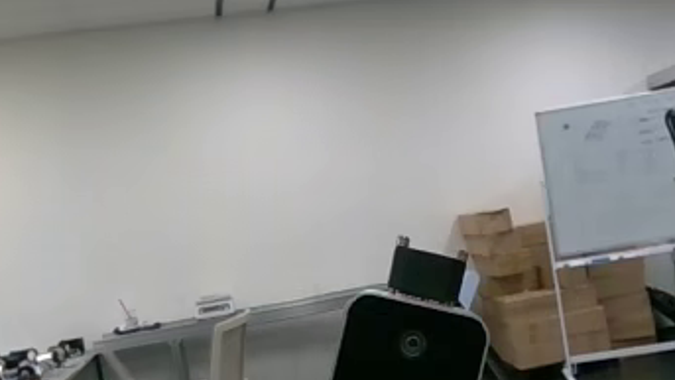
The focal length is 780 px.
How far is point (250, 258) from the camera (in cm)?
490.2
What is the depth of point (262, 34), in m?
4.948
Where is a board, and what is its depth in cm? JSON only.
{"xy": [603, 176], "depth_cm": 468.4}
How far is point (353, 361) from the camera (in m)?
0.222
